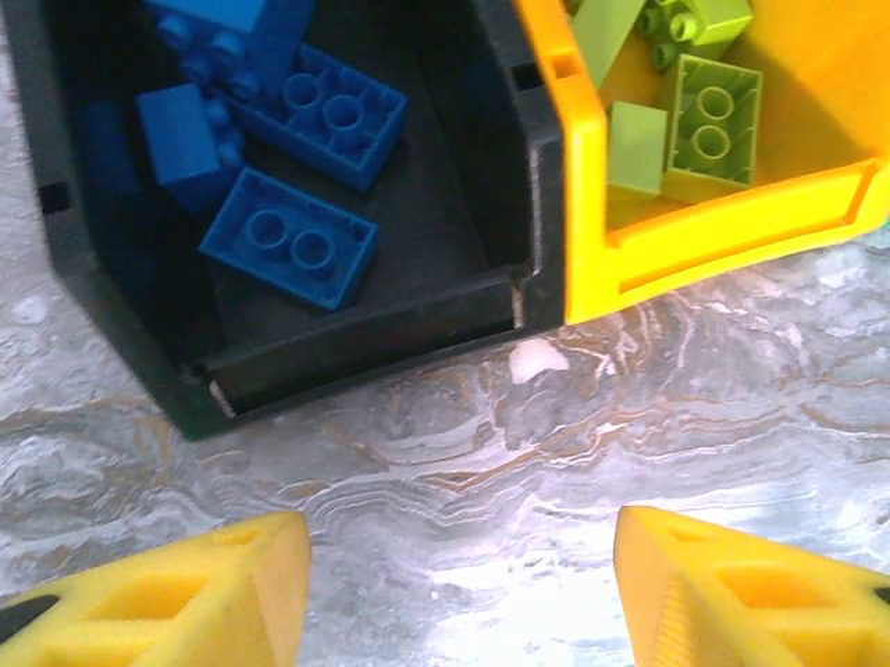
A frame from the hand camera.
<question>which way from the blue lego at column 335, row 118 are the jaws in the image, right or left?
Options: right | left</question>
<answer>right</answer>
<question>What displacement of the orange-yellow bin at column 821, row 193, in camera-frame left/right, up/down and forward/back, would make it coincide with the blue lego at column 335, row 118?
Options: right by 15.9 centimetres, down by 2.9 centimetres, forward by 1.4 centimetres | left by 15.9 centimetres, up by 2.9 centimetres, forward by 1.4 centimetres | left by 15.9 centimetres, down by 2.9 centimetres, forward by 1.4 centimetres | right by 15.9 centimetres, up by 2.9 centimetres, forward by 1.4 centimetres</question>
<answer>left by 15.9 centimetres, up by 2.9 centimetres, forward by 1.4 centimetres</answer>
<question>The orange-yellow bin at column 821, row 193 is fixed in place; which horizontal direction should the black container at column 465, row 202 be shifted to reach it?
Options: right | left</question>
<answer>right</answer>
